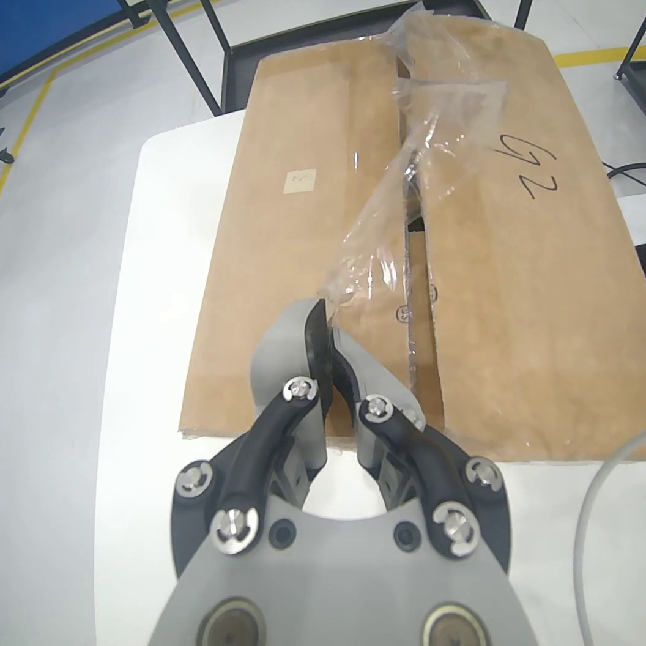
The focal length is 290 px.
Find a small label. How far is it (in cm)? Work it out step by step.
Pixel: (298, 180)
Opposite edges: (285, 182), (315, 180)
Size in the image = √((315 - 285)² + (182 - 180)²) = 30 px
Actual size ≈ 1.9 cm
Distance from the camera = focal length · actual size / size in the image = 290 · 1.9 / 30 = 18.4 cm
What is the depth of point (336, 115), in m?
0.192
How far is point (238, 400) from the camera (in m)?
0.140
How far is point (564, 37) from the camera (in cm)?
124.7
